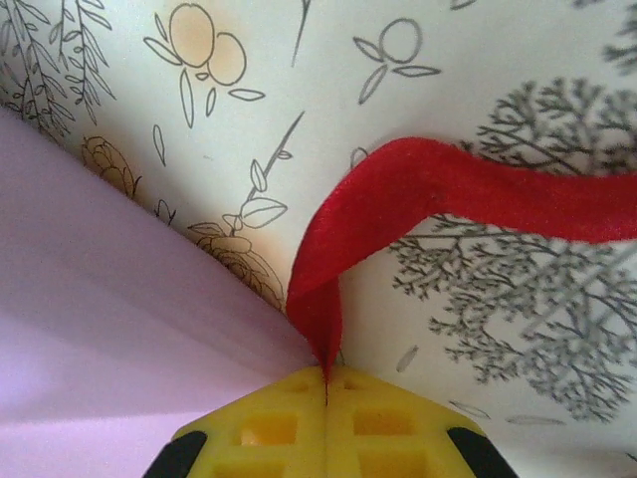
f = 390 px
Input: For this image, determine the depth of the spot at pixel column 62, row 392. (Unit: cm) Just the number.
Output: 8.8
Input: For this image, determine the depth of the paper @ column 101, row 299. (Unit: cm) Just the number.
Output: 7.5
Input: For this image, determine the depth of the spot at pixel column 443, row 302. (Unit: cm) Just the number.
Output: 7.2
Input: For this image, determine the depth of the spot at pixel column 215, row 19. (Unit: cm) Just the number.
Output: 6.4
Input: For this image, determine the depth of the spot at pixel column 474, row 265. (Unit: cm) Just the number.
Output: 6.6
Input: For this image, determine the depth of the spot at pixel column 176, row 274. (Unit: cm) Just the number.
Output: 8.1
